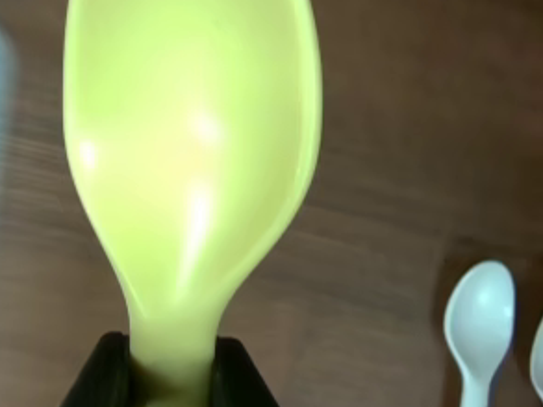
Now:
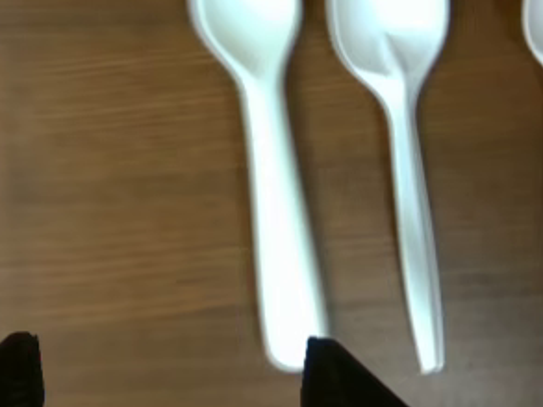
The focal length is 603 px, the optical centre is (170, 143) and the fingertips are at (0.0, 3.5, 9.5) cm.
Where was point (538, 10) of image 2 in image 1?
out of view
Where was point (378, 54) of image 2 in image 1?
out of view
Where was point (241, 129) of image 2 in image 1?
out of view
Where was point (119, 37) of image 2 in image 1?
[385, 320]
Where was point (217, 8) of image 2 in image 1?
[462, 327]
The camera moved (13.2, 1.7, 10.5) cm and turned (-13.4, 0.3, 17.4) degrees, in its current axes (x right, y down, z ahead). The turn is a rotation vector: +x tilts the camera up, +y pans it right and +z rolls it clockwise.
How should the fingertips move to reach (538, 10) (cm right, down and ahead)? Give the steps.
In image 1: out of view, so can't triangulate
Depth by eye ≈ 19.0 cm
Right of the camera ≈ 11.7 cm
Down from the camera ≈ -4.3 cm
Offset = (right, down, depth) − fingertips = (11.7, -4.3, 19.0) − (0.0, 3.5, 9.5) = (11.7, -7.8, 9.5) cm
Between the fingers? no
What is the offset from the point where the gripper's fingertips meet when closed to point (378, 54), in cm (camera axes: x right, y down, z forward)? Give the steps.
In image 1: out of view, so can't triangulate
Depth by eye ≈ 19.3 cm
Right of the camera = (x − centre x) × depth / focal length = (378 − 170) × 19.3 / 603 = 6.7 cm
Down from the camera = (y − centre y) × depth / focal length = (54 − 143) × 19.3 / 603 = -2.8 cm
Offset = (right, down, depth) − fingertips = (6.7, -2.8, 19.3) − (0.0, 3.5, 9.5) = (6.7, -6.3, 9.8) cm
Between the fingers? no
